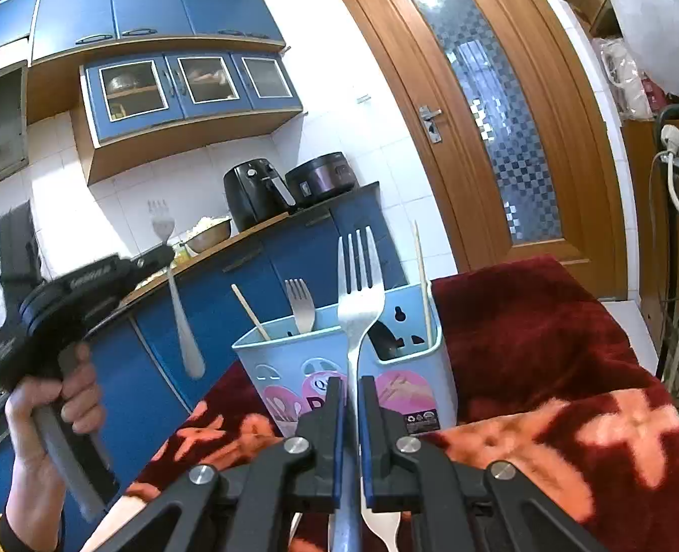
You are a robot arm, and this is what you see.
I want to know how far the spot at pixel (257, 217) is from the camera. 1.171 meters
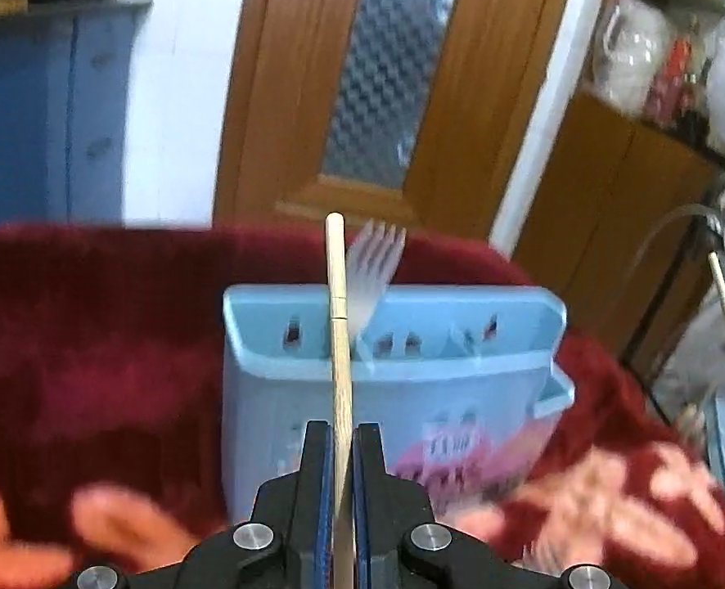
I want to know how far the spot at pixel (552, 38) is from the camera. 1.247 meters
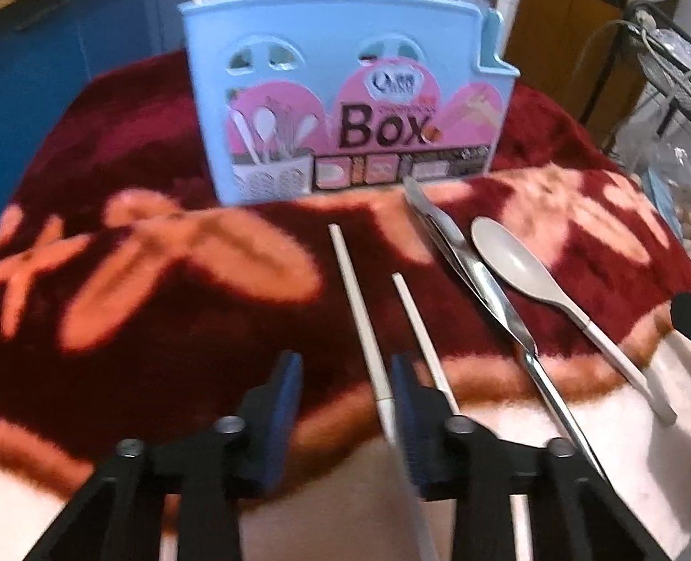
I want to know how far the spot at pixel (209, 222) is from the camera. 0.168 meters
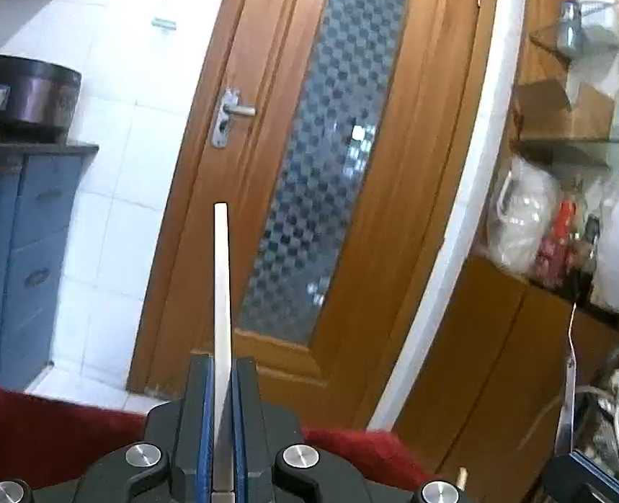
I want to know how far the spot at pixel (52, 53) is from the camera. 1.120 meters
